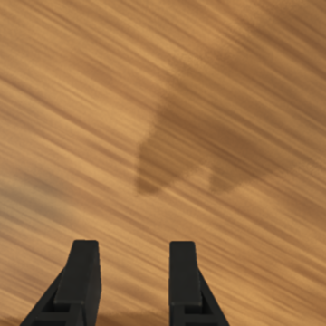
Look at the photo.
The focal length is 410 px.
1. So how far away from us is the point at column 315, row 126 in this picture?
about 15.7 cm
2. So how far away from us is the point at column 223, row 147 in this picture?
about 15.7 cm
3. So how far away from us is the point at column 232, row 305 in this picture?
about 17.5 cm
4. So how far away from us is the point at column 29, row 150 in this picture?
about 15.3 cm
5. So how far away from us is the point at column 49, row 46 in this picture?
about 14.4 cm
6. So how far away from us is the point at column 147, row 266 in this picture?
about 16.8 cm
